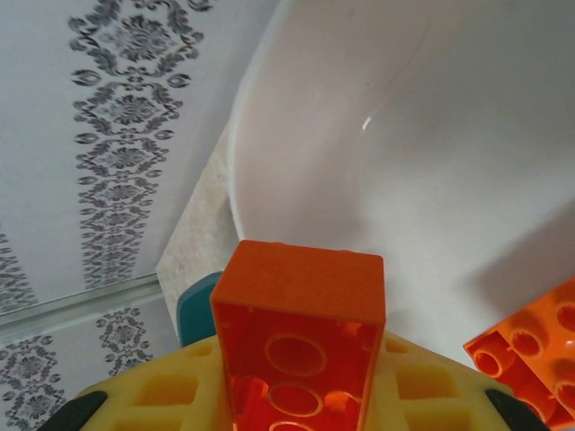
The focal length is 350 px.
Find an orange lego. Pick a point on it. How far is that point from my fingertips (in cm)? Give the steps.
Where the fingertips would meet: pixel (290, 352), depth ≈ 9.3 cm
Orange lego: pixel (300, 310), depth ≈ 6.2 cm
Forward = object depth - fingertip depth = 6.2 - 9.3 = -3.1 cm
Right of the fingertips ≈ 0.2 cm
Down from the fingertips ≈ -1.9 cm
Total distance = sqrt(forward^2 + right^2 + down^2) = sqrt((-3.1)^2 + 0.2^2 + (-1.9)^2) = 3.6 cm
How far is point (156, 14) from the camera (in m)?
0.182
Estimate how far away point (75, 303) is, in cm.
56.1
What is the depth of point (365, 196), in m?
0.161
